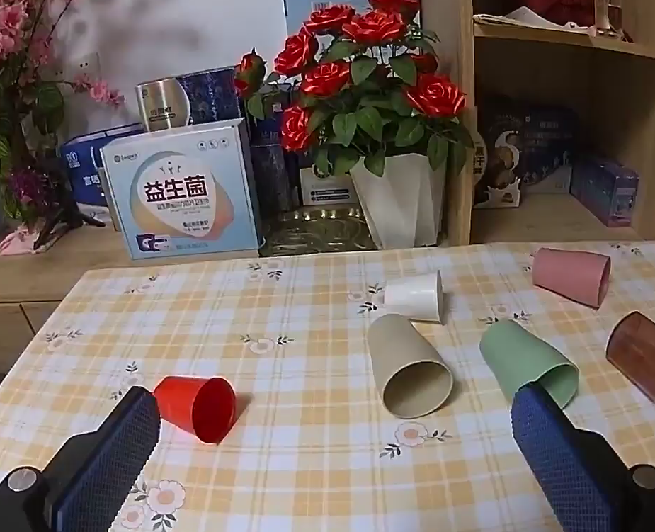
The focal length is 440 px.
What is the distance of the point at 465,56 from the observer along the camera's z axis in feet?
1.77

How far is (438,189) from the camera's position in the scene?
0.68 meters

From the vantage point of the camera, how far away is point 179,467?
1.225ft

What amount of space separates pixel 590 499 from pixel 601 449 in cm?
1.2

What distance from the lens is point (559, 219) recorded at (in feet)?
2.65

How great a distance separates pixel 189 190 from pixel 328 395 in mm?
476

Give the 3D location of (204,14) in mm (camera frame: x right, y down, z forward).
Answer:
(-280, -566, 841)

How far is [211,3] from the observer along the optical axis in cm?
82.6

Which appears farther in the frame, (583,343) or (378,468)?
(583,343)

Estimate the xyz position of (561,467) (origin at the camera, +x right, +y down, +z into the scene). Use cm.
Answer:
(4.7, 4.1, 7.2)

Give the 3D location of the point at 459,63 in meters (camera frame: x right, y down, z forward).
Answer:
(0.187, -0.287, 0.552)

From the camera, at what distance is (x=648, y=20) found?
55.3cm

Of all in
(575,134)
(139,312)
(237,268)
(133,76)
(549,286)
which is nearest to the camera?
(549,286)

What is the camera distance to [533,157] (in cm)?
88.0

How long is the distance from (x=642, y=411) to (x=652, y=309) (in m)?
0.21

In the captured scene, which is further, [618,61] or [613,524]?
[618,61]

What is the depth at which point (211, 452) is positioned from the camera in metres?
0.39

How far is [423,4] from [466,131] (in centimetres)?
33.8

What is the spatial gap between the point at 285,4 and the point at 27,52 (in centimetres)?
61.5

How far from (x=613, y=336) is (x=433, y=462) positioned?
25.0 centimetres

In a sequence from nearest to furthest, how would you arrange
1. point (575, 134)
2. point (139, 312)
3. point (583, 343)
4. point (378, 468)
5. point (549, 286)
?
point (378, 468), point (583, 343), point (549, 286), point (139, 312), point (575, 134)

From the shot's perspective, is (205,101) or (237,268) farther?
(205,101)

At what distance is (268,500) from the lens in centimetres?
34.1
